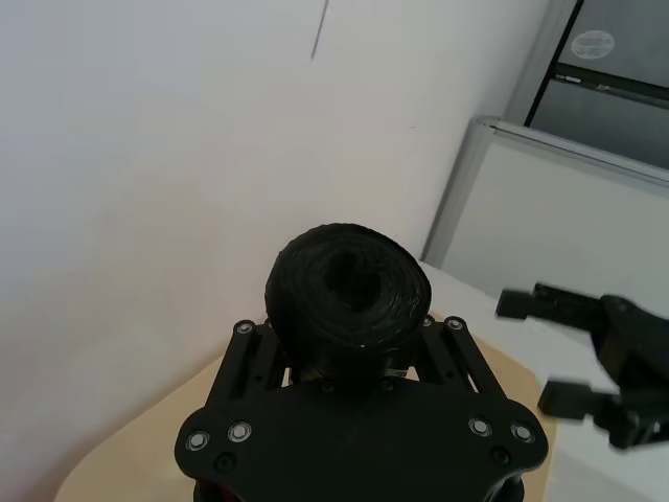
Question: What is the range offset of the point at (x=625, y=128) behind the point at (x=220, y=327)? Tell me briefly.
Answer: by 18.0 inches

Question: What is the distance between the camera and the point at (x=643, y=84)? Tell me briefly.
Answer: Depth: 30.1 inches.

Question: What depth does the camera see the point at (x=502, y=86) at? Tell me briefly.
Answer: 30.6 inches.

Question: Which sits in front relative to the camera, the point at (x=216, y=400) or the point at (x=584, y=122)? Answer in a sentence.
Answer: That would be the point at (x=216, y=400).

Question: How long would a straight line from the point at (x=584, y=122) to the point at (x=216, y=400) be? Answer in a sentence.
Answer: It's about 37.2 inches.

Question: Estimate the camera's range to the point at (x=166, y=448). Tell me briefly.
Answer: Close to 12.4 inches.

Question: Give me the direct distance from the point at (x=643, y=84) to the point at (x=625, y=128). Tell me briefly.
Answer: 3.2 inches

Question: Can you estimate how far the point at (x=220, y=327) is from the point at (x=502, y=86)? Tell me briefly.
Answer: Just about 27.9 inches.

